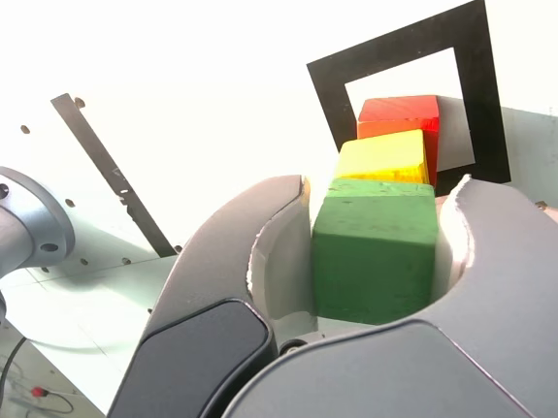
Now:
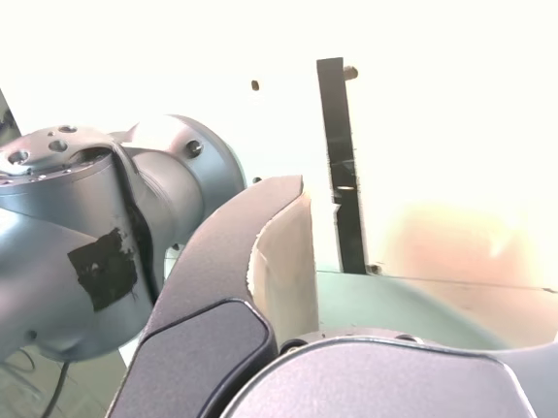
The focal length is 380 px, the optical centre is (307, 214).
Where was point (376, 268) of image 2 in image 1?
[179, 247]
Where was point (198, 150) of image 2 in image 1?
[7, 191]
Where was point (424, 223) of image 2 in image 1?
[188, 203]
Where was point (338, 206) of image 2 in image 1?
[126, 206]
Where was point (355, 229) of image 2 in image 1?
[149, 220]
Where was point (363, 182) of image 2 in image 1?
[132, 183]
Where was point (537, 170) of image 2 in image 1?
[232, 140]
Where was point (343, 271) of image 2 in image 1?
[160, 256]
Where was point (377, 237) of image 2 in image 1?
[166, 222]
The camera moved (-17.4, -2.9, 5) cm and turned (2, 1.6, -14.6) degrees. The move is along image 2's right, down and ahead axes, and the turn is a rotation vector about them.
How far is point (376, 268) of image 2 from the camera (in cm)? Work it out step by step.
Match in image 1: (179, 247)
Lens distortion: small
With the camera's turn undone = (179, 247) rotated by (-2, -1.6, 14.6) degrees = (161, 226)
Parallax in x = 161 − 376 = -215 px
Pixels from centre = 161 − 307 = -146 px
Depth = (focal length × move right − pixels from centre × move ahead) ÷ parallax = (380 × (-17.4) − (-146) × 5) ÷ (-215) = (-6612 − (-730)) ÷ (-215) = -5882 ÷ (-215) = 27.4 cm
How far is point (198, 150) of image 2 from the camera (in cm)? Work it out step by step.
Match in image 1: (7, 191)
Lens distortion: small
With the camera's turn undone = (7, 191) rotated by (-2, -1.6, 14.6) degrees = (5, 126)
Parallax in x = 5 − 198 = -193 px
Pixels from centre = 5 − 307 = -302 px
Depth = (focal length × move right − pixels from centre × move ahead) ÷ parallax = (380 × (-17.4) − (-302) × 5) ÷ (-193) = (-6612 − (-1510)) ÷ (-193) = -5102 ÷ (-193) = 26.4 cm
